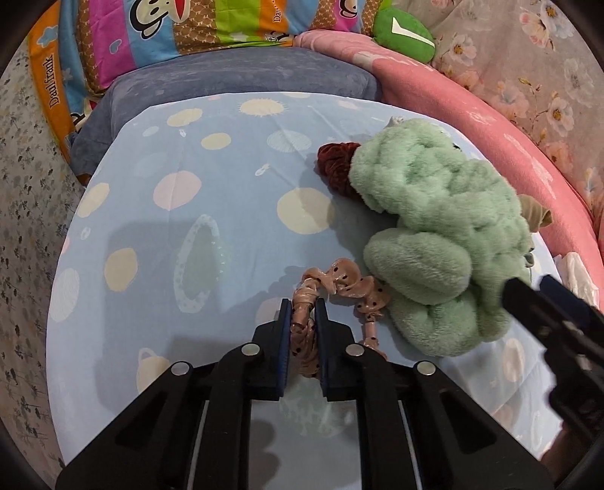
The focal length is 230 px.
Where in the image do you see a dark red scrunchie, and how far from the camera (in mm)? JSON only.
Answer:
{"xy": [334, 162], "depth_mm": 186}

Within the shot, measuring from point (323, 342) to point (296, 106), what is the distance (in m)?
0.312

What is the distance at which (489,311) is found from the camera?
94 millimetres

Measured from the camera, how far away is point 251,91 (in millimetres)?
373

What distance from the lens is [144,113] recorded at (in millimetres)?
259

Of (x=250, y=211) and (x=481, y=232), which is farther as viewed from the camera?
(x=250, y=211)

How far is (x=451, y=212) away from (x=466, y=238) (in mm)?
15

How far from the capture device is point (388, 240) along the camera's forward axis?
11.8cm

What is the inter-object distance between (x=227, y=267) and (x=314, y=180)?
0.360 feet

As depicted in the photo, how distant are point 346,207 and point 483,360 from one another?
18.1cm

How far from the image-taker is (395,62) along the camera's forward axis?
0.523 meters

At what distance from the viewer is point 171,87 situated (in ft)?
0.991

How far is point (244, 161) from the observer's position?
0.676 feet

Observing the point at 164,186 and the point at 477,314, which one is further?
the point at 164,186

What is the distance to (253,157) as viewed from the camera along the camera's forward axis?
0.212 meters

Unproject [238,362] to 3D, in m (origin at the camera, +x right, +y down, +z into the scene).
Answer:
(-0.022, 0.040, 0.069)

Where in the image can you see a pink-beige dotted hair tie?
(342, 281)

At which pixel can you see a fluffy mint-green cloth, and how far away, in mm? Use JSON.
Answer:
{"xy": [434, 234], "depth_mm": 102}

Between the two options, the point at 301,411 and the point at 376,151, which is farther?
the point at 376,151

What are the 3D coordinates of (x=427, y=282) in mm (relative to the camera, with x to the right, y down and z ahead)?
(61, 18, 102)
